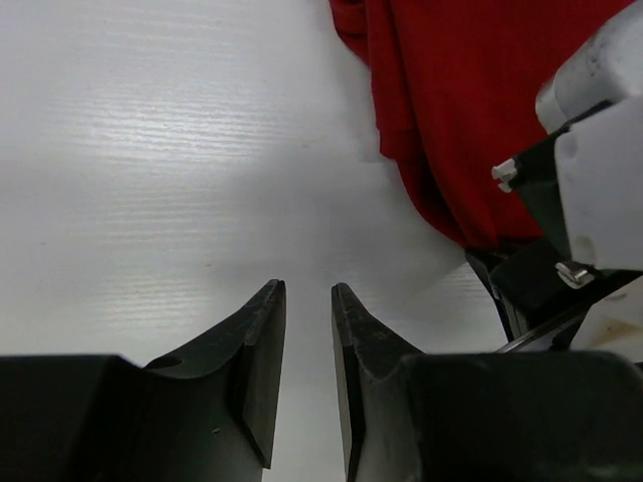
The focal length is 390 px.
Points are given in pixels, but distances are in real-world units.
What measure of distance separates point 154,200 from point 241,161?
47mm

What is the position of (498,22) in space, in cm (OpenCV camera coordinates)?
(8.0, -10.3, 17.9)

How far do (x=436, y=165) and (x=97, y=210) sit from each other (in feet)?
0.535

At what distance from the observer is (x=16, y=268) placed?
7.42 inches

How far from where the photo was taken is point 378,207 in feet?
0.686

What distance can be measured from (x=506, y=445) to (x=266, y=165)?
181 mm

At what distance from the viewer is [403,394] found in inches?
1.46

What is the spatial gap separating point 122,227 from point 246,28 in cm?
11.3

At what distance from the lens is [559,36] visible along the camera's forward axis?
182 millimetres

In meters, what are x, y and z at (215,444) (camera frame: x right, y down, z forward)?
(-0.018, 0.032, 0.064)

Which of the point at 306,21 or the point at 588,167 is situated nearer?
the point at 588,167

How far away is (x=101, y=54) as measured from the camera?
17.6 centimetres

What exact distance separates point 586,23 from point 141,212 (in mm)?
230

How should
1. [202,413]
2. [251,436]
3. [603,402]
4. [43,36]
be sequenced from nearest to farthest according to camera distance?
1. [603,402]
2. [202,413]
3. [251,436]
4. [43,36]

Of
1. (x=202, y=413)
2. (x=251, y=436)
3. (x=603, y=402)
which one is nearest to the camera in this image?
(x=603, y=402)

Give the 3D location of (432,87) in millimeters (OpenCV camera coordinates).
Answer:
(49, -71, 175)

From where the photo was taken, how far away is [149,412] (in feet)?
0.149

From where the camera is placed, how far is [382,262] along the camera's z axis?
215 mm

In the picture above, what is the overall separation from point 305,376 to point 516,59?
19.4 centimetres

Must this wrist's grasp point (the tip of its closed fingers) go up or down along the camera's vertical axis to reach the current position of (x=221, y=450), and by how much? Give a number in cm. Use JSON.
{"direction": "down", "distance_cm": 1.9}

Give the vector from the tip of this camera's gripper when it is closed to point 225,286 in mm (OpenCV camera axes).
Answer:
(-46, 5, 56)

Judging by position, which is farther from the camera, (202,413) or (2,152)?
(2,152)

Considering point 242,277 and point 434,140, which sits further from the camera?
point 242,277

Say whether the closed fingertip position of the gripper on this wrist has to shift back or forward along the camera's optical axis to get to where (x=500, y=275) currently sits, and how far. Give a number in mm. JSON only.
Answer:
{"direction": "back", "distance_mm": 33}

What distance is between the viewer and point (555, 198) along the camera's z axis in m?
0.076

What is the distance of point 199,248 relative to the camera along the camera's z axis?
0.655 feet

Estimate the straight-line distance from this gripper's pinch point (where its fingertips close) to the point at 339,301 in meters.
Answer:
0.033
